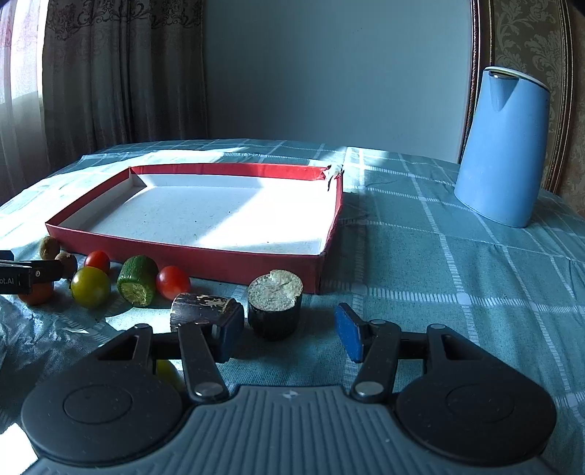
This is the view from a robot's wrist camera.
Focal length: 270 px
The depth of the blue kettle at column 503, row 146 is 11 inches.
Of the two, the yellow-green tomato at column 90, row 286 and pixel column 268, row 178, the farther is pixel column 268, row 178.
The z-distance from the camera to the empty red tray at column 205, row 258 is 8 inches.
Seen from the camera, pixel column 123, row 230 lies further off than pixel column 203, row 311 by about 5 inches.
The picture puts pixel column 271, row 247 at a depth of 10 inches.
In this photo, of pixel column 354, row 299 and pixel column 219, row 64, the one closer to the camera is pixel column 354, row 299.
The blue kettle at column 503, row 146 and the empty red tray at column 205, row 258 sit about 16 inches from each other.
